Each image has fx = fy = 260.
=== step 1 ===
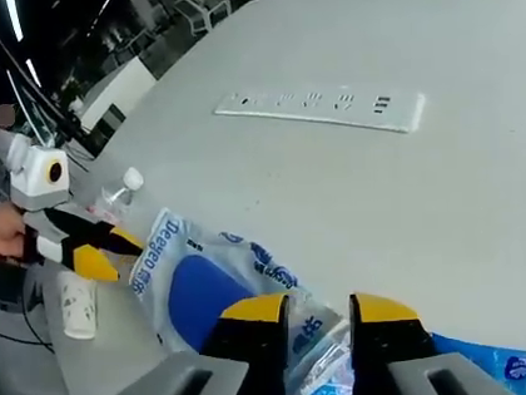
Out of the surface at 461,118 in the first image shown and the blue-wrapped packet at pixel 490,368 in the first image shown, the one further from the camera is the surface at 461,118 in the first image shown.
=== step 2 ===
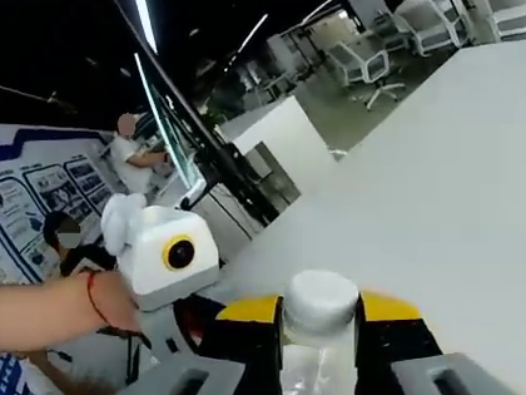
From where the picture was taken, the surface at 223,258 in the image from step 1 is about 228 mm away.
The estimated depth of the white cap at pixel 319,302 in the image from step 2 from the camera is 97 mm.
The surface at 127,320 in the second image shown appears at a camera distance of 197 mm.
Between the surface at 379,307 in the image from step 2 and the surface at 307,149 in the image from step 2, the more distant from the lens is the surface at 307,149 in the image from step 2.
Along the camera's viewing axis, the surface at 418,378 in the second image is 44 mm out.
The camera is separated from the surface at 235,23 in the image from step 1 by 702 mm.
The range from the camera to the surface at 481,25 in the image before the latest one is 216 mm.
